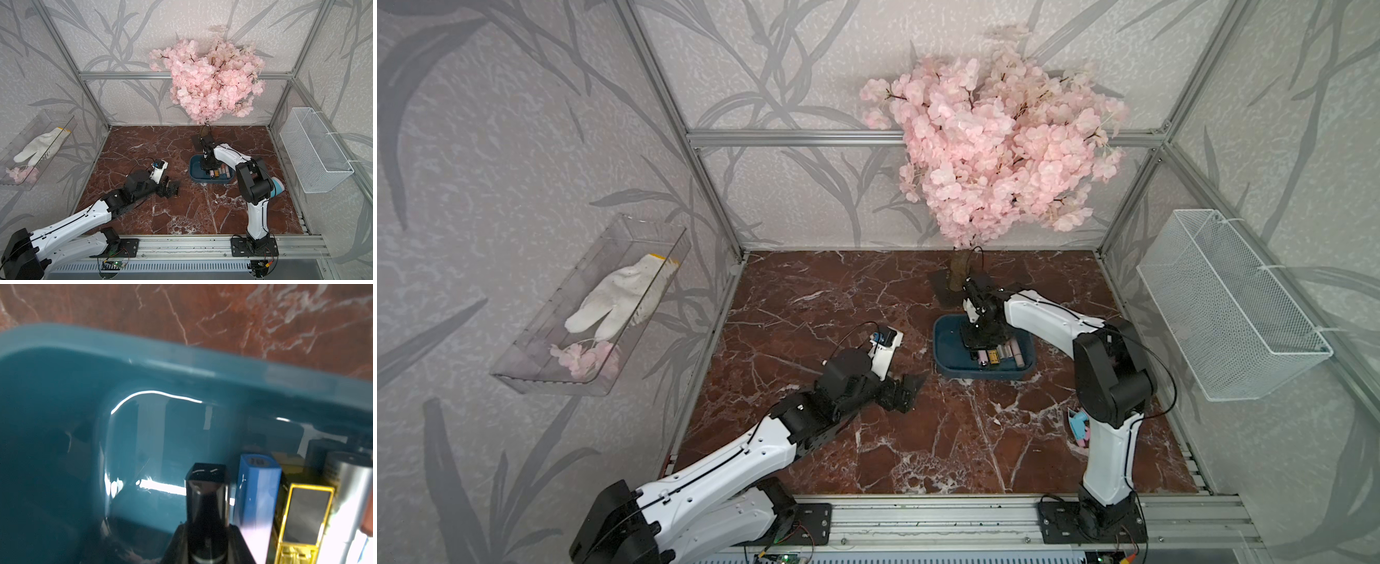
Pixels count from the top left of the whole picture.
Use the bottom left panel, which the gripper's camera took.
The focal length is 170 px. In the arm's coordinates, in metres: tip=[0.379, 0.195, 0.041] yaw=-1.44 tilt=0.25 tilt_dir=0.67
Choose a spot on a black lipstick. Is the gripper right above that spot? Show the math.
Black lipstick: pixel (207, 492)
Spot straight below the gripper: (207, 531)
Error right in the image ≈ 0.002 m
Error up in the image ≈ 0.034 m
Image right, in the arm's axes = (cos(yaw), sin(yaw)) = (cos(-1.44), sin(-1.44)) = (0.130, -0.991)
Image up, in the arm's axes = (-sin(yaw), cos(yaw)) = (0.991, 0.130)
Move = error right × image right + error up × image up = 0.002 × (0.130, -0.991) + 0.034 × (0.991, 0.130) = (0.034, 0.002) m
Goal = tip + move = (0.379, 0.195) + (0.034, 0.002) = (0.413, 0.197) m
Length of the move = √(0.034² + 0.002²) = 0.034 m
Lined up (within 0.02 m)? 0.034 ≥ 0.02, so no
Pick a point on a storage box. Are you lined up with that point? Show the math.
Storage box: pixel (153, 353)
Spot straight below the gripper: (207, 531)
Error right in the image ≈ -0.010 m
Error up in the image ≈ 0.080 m
Image right, in the arm's axes = (cos(yaw), sin(yaw)) = (cos(-1.44), sin(-1.44)) = (0.130, -0.991)
Image up, in the arm's axes = (-sin(yaw), cos(yaw)) = (0.991, 0.130)
Move = error right × image right + error up × image up = -0.010 × (0.130, -0.991) + 0.080 × (0.991, 0.130) = (0.078, 0.020) m
Goal = tip + move = (0.379, 0.195) + (0.078, 0.020) = (0.457, 0.215) m
Length of the move = √(0.078² + 0.020²) = 0.081 m
Lined up (within 0.02 m)? 0.081 ≥ 0.02, so no
